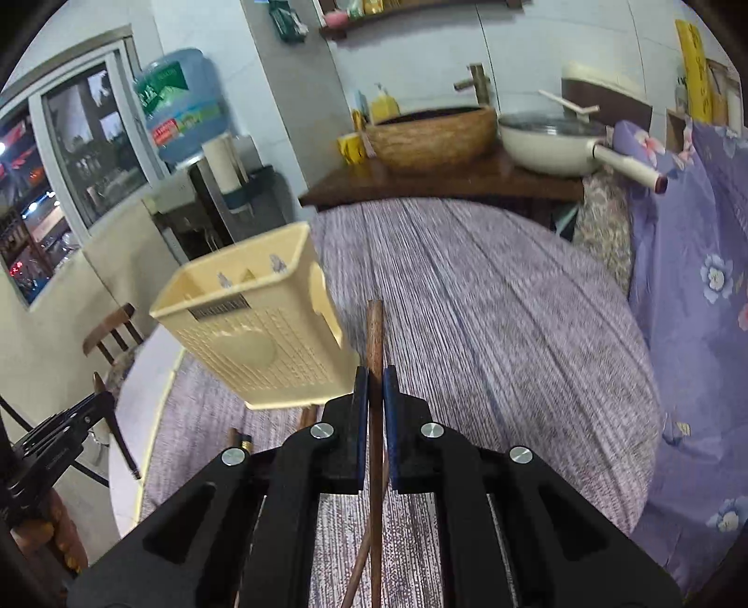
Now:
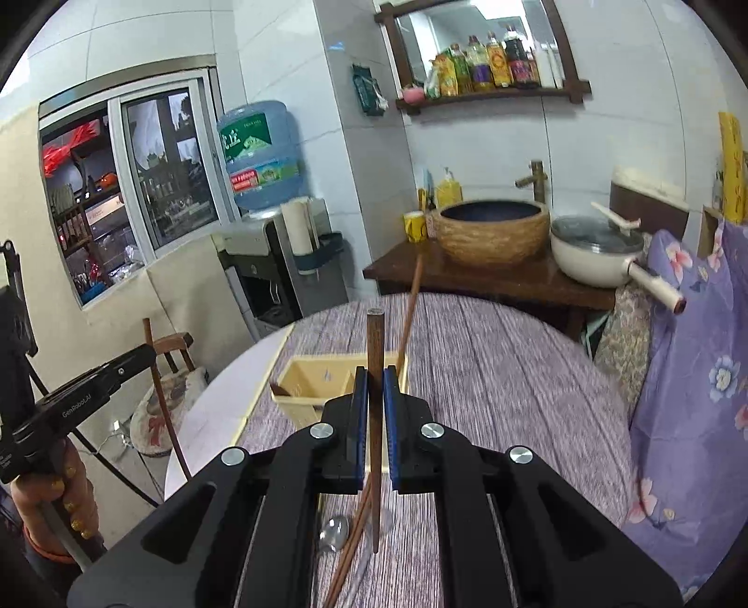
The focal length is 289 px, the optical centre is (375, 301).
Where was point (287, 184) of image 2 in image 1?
[209, 125]
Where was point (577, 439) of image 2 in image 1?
[575, 331]
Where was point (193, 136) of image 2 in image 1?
[115, 109]
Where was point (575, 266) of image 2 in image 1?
[531, 154]
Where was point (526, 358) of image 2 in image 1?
[488, 245]
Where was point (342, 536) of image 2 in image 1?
hidden
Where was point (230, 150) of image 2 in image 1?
[148, 107]
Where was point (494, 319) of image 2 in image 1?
[445, 213]
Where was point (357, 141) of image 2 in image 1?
[278, 69]
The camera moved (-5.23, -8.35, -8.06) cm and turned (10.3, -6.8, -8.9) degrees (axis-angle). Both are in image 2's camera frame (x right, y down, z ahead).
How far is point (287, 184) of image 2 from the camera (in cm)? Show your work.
Match in image 1: (209, 125)
Lens distortion: too large to triangulate
Depth ≈ 89.5 cm
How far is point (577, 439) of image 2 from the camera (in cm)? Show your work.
Match in image 1: (575, 331)
Lens distortion: too large to triangulate
Depth ≈ 28.9 cm
